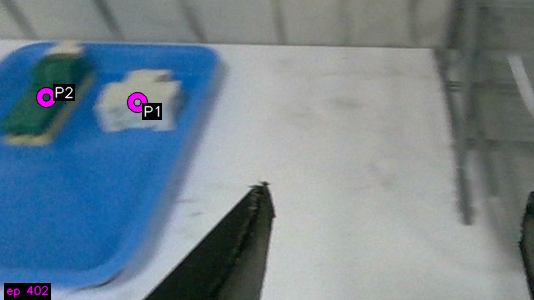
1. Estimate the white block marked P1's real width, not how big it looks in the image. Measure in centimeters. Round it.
About 9cm
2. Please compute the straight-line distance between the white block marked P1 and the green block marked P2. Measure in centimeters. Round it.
About 11cm
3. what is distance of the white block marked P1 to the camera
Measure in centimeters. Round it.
About 54cm
